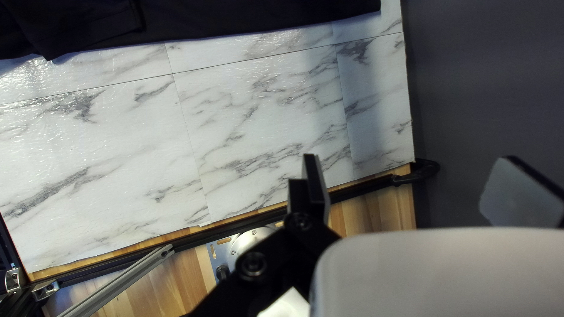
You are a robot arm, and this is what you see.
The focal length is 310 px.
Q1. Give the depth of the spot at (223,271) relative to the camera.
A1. 24 inches

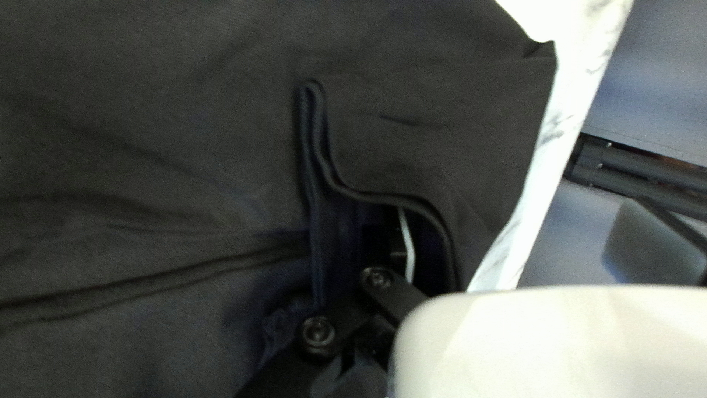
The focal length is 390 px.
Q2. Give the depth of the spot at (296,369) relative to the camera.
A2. 4 inches

